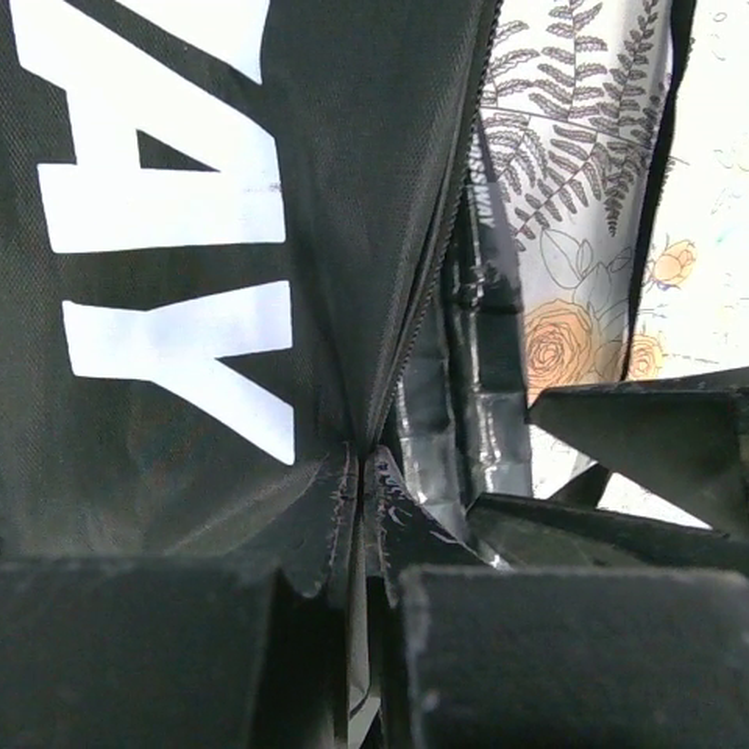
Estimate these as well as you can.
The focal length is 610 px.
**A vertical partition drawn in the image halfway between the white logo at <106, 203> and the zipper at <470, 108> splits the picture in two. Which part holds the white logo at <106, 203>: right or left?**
left

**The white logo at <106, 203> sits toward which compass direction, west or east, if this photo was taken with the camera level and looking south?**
east

